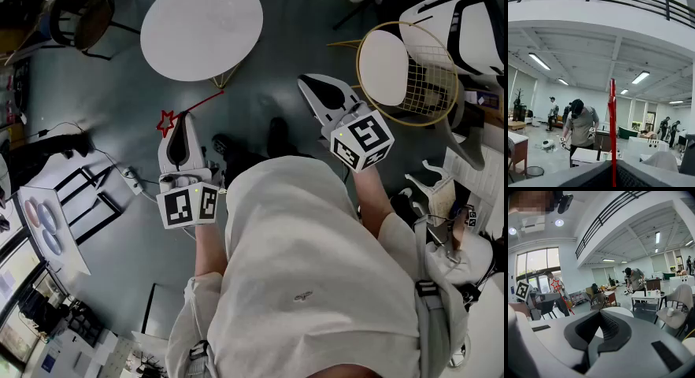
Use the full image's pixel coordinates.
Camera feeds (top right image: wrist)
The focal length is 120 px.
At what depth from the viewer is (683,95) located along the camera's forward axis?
13.398 ft

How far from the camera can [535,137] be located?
3868mm

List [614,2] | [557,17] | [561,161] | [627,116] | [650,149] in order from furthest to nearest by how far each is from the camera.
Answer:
[627,116]
[650,149]
[561,161]
[614,2]
[557,17]

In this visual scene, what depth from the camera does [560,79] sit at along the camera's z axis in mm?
5325

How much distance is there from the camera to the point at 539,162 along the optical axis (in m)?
2.31

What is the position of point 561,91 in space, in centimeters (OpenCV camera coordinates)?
(-193.8, -10.6, 549.4)

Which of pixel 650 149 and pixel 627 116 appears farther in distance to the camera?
pixel 627 116

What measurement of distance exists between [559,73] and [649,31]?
4571 millimetres

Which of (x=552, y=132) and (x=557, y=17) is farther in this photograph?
(x=552, y=132)

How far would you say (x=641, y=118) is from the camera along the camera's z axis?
4652 mm

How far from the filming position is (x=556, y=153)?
3015 mm

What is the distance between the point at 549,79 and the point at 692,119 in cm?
579.6

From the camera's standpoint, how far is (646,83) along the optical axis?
4572mm

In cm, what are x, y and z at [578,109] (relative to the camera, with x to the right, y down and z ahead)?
(-33.2, 23.8, 167.0)

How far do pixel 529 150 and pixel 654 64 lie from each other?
4.17 m

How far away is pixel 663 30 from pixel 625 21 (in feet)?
2.05

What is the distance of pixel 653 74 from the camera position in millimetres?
3613
